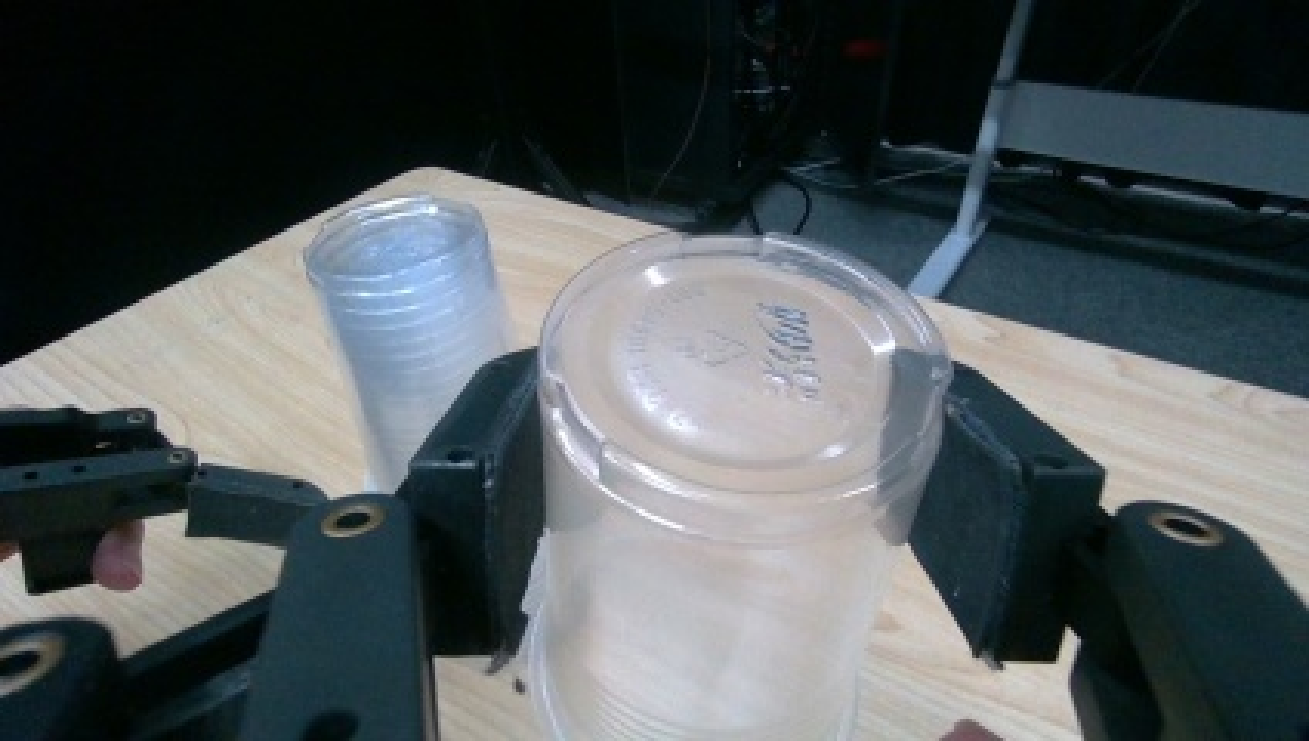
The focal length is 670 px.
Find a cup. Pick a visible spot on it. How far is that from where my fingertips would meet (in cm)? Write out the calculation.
Where the fingertips would meet: at (706, 408), depth: about 11.2 cm
Cup: at (396, 254), depth: about 18.0 cm
Forward = object depth - fingertip depth = 18.0 - 11.2 = 6.8 cm
Right of the fingertips: about -7.8 cm
Down from the fingertips: about -3.7 cm
Total distance = sqrt(forward^2 + right^2 + down^2) = sqrt(6.8^2 + (-7.8)^2 + (-3.7)^2) = 11.0 cm
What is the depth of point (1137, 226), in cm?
164.4
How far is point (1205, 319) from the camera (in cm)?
138.1
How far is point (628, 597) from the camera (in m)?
0.082
